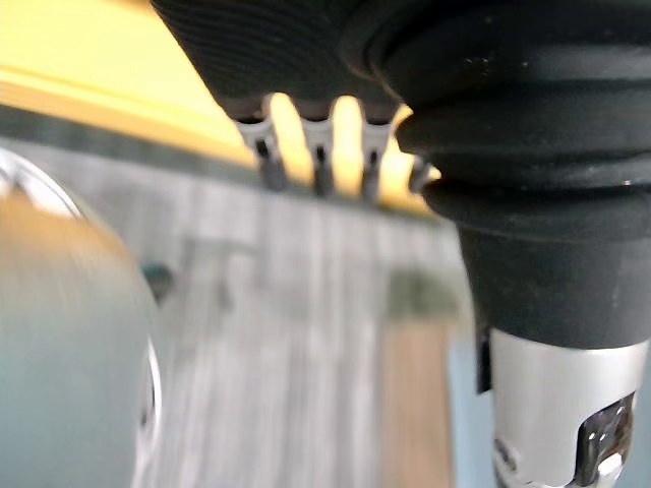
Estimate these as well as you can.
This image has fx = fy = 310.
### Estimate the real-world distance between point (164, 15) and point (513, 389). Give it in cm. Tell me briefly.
The actual distance between point (164, 15) and point (513, 389) is close to 11.7 centimetres.

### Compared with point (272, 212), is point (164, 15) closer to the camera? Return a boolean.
true

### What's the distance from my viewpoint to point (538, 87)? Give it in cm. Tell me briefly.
From where the picture was taken, point (538, 87) is about 4.8 centimetres away.

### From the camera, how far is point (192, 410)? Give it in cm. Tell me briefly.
The distance from the camera to point (192, 410) is 44.0 centimetres.

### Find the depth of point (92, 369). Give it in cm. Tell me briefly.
The camera is separated from point (92, 369) by 13.2 centimetres.

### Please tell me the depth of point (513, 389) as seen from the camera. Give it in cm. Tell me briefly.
Point (513, 389) is at a depth of 7.1 centimetres.

